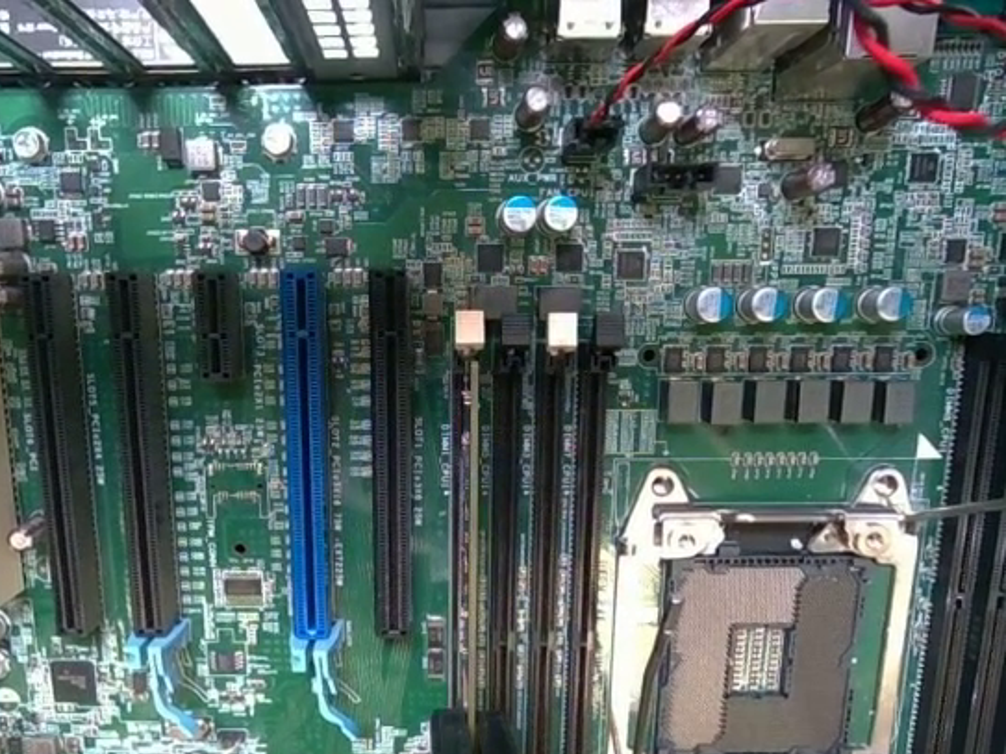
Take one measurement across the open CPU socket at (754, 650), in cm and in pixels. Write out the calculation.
Real size ≈ 8.1 cm
Edges: (603, 637), (902, 664)
Apparent size = √((902 - 603)² + (664 - 637)²) = 300 px
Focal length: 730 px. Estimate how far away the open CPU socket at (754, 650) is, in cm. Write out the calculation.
Depth = focal length · real size / apparent size = 730 · 8.1 / 300 = 19.7 cm
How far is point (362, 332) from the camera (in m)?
0.178
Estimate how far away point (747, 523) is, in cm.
18.5
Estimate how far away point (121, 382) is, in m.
0.175
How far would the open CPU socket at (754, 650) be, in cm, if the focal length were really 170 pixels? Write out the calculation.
Depth = focal length · real size / apparent size = 170 · 8.1 / 300 = 4.6 cm
